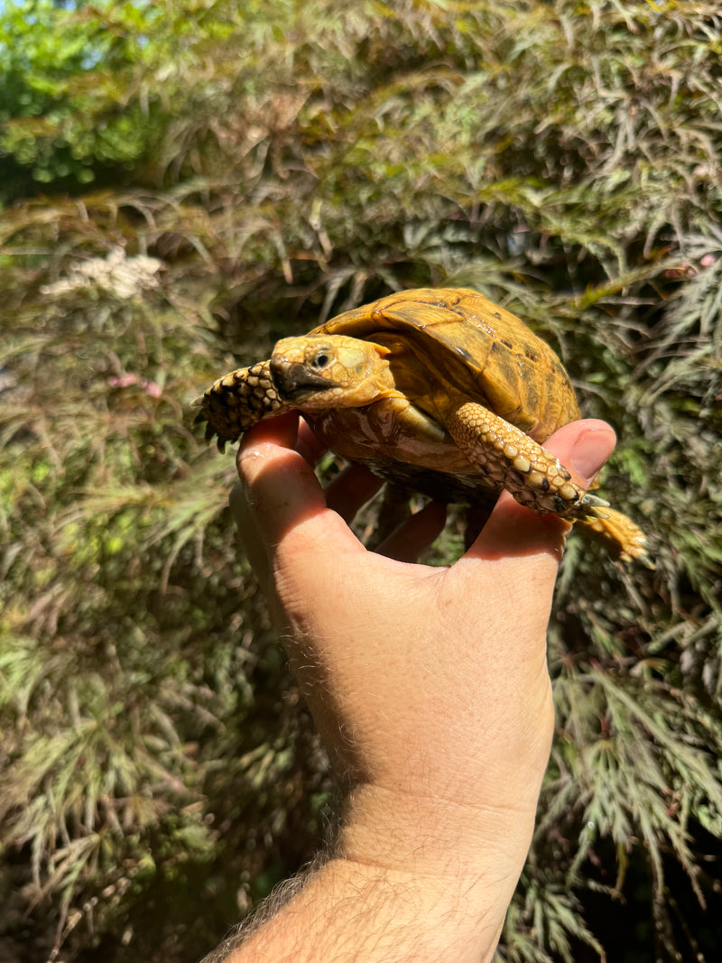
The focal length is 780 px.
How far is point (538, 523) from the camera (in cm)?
23.6
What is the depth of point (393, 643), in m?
0.223
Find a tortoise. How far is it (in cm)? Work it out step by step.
Position in the image: (427, 403)
Opposite edges: (230, 373), (643, 534)
Span in the image = √((643 − 230)² + (534 − 373)²) = 443 px
True span ≈ 14.5 cm
Distance = focal length × true span / span in the image = 780 × 14.5 / 443 = 25.5 cm
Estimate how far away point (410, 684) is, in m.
0.220
